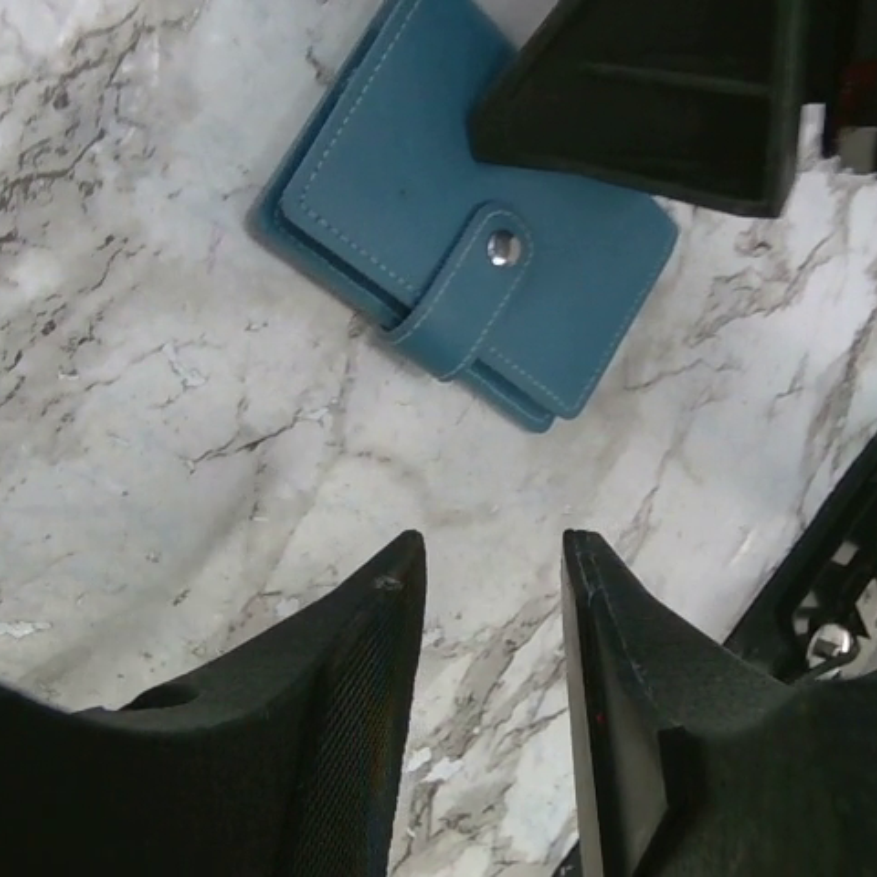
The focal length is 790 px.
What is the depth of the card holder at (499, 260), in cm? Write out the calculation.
True size ~ 10.4 cm
Edge pixels: (329, 91), (626, 331)
Apparent size = sqrt((626 - 329)**2 + (331 - 91)**2) = 382 px
Depth = focal length * true size / apparent size = 790 * 10.4 / 382 = 21.5 cm
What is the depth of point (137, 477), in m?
0.175
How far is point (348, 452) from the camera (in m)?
0.206
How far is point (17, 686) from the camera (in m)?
0.167
